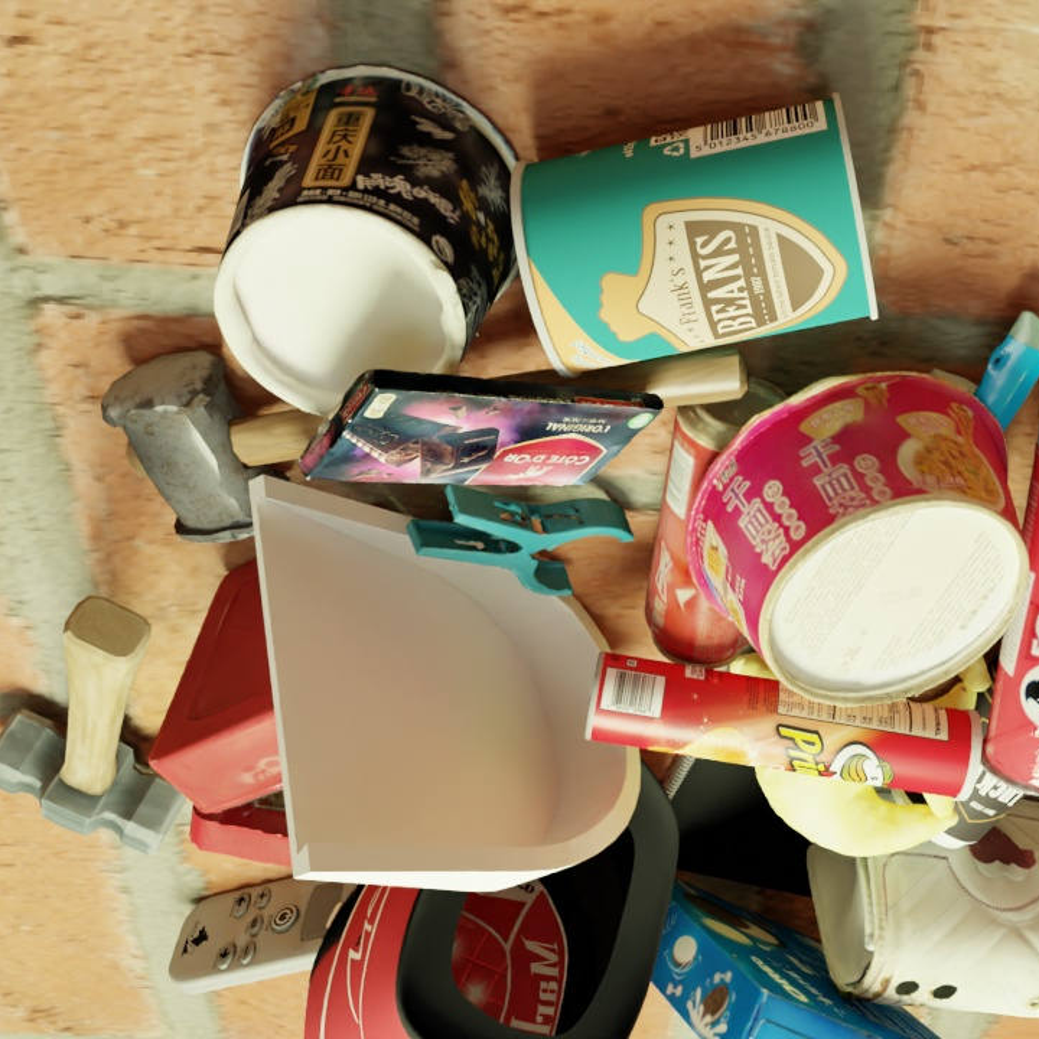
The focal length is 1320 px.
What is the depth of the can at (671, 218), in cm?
59.5
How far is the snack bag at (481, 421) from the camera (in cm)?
59.9
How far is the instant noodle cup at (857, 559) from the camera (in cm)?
66.5
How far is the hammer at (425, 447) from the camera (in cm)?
67.0
